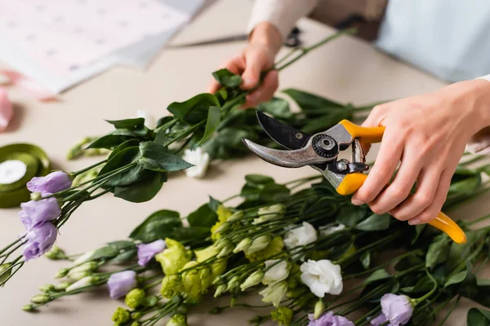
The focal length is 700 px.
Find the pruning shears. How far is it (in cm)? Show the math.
Pixel: (329, 160)
Endpoints: (257, 117), (465, 235)
Size in the image = sqrt((465 - 257)^2 + (235 - 117)^2) = 239 px
Physical size: about 20.0 cm
Distance from the camera = focal length * physical size / size in the image = 700 * 20.0 / 239 = 58.6 cm
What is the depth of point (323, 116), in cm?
77.6
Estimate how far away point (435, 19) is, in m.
0.84
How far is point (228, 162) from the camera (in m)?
0.78
